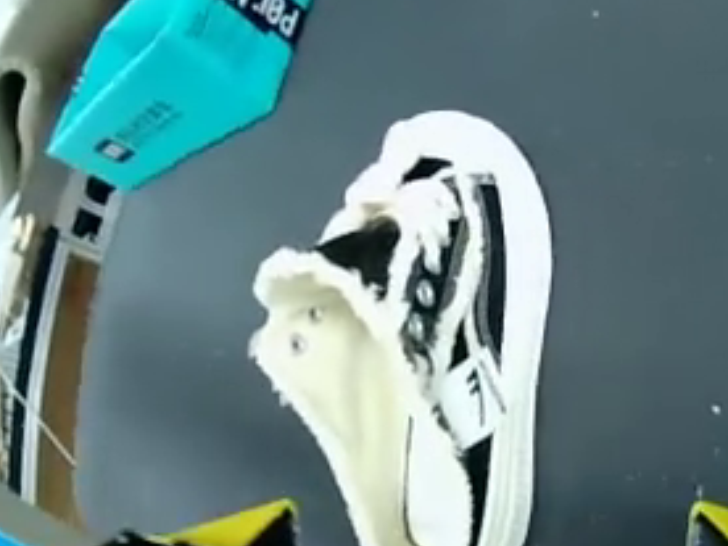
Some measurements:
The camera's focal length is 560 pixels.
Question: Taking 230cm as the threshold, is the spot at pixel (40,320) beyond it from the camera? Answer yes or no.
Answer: No

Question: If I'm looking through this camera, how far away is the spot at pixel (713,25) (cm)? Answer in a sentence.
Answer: The spot at pixel (713,25) is at a depth of 25.9cm.

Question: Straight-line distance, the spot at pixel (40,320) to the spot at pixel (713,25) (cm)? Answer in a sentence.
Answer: As the crow flies, the spot at pixel (40,320) to the spot at pixel (713,25) is 144.6cm.

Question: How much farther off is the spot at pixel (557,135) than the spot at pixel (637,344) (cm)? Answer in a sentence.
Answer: The depth of the spot at pixel (557,135) exceeds that of the spot at pixel (637,344) by 7.0cm.

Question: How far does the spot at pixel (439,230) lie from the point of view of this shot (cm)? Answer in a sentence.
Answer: Along the camera's viewing axis, the spot at pixel (439,230) is 25.3cm out.

